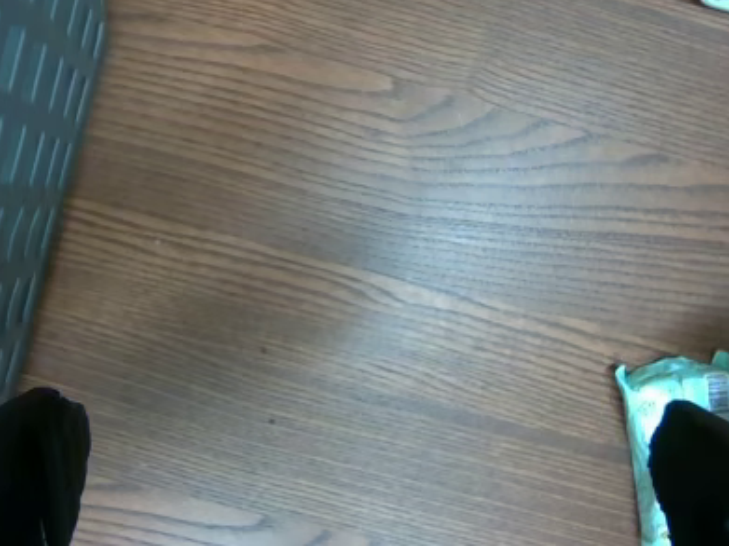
How far forward, along the gripper's axis, is the white barcode label at (720,386) from the tips of the jaws (mm)? No need to be exact.
222 millimetres.
Does the white barcode label at (720,386) appear on the left or right relative to the tool tip?
Right.
Would the hand remain short of the green packet at (673,379) following a 100 millimetres forward move along its axis?
Yes.
Side offset from my fingertips to the green packet at (673,379) (mm)? No need to be exact.
195 millimetres right.
